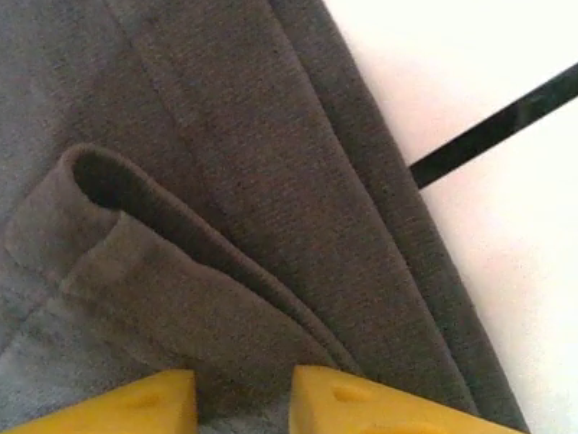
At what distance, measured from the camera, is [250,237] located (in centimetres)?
9.1

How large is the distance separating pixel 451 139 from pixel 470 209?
0.036 ft

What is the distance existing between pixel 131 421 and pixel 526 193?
0.206 ft

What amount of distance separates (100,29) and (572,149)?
0.073 metres

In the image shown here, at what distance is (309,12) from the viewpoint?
83 mm

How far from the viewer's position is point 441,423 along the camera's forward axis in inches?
2.89

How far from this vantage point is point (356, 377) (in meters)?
0.094

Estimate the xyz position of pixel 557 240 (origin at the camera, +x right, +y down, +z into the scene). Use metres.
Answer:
(0.038, 0.003, 0.086)

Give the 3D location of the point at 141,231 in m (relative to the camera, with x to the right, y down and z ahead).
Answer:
(-0.024, 0.002, 0.091)

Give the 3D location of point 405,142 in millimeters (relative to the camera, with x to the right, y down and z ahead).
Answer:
(17, -11, 87)

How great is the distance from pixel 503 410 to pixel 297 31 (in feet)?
0.216

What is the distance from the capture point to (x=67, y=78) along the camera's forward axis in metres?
0.091

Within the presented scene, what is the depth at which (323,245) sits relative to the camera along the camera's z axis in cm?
9.0

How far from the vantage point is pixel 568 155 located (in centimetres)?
8.3

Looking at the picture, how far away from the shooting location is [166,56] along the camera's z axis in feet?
0.285

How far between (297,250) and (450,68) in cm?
3.5

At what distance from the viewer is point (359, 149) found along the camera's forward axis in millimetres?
86

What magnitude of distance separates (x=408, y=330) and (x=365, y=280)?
0.033 feet
